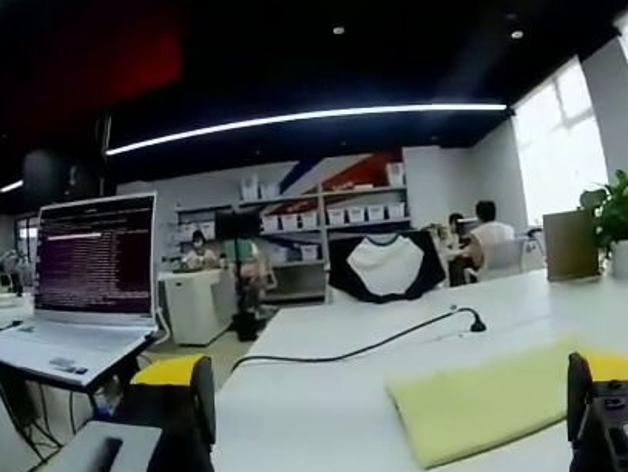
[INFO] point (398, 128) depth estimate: 4925 mm.
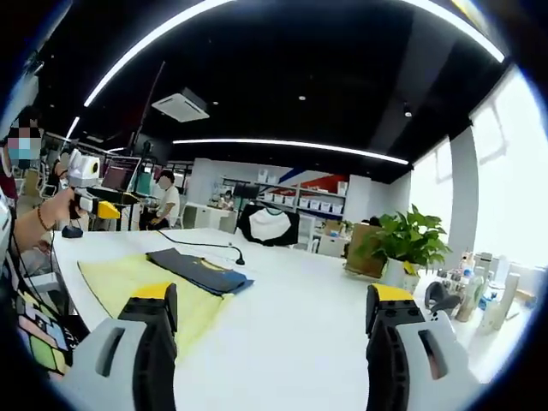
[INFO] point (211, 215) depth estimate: 3630 mm.
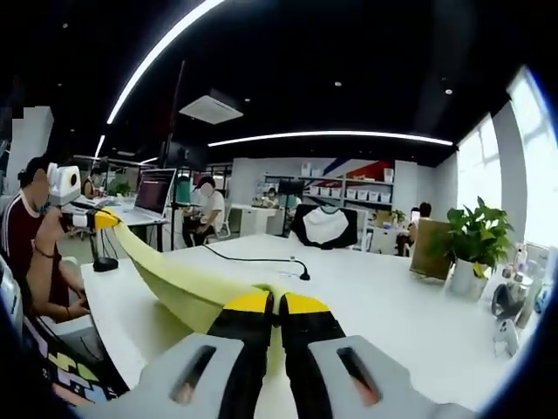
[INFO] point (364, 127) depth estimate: 3411 mm.
